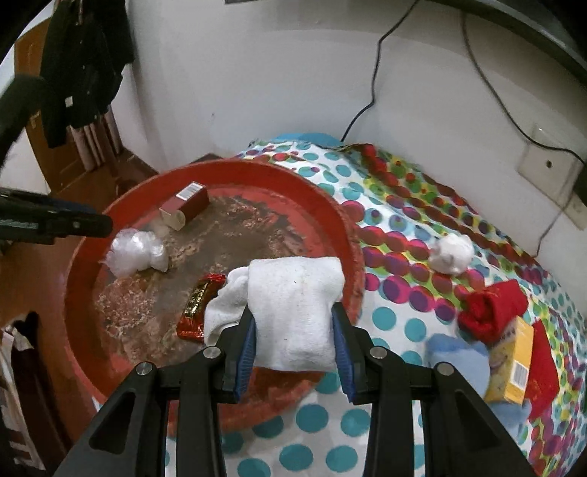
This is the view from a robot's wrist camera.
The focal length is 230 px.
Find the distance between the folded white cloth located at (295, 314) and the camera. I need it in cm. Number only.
10.8

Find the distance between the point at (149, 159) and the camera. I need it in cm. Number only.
135.1

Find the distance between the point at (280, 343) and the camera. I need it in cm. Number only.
10.6

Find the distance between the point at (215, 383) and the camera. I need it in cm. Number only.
6.1

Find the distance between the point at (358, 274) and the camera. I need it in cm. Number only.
18.5

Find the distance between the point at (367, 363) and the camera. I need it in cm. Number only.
7.0

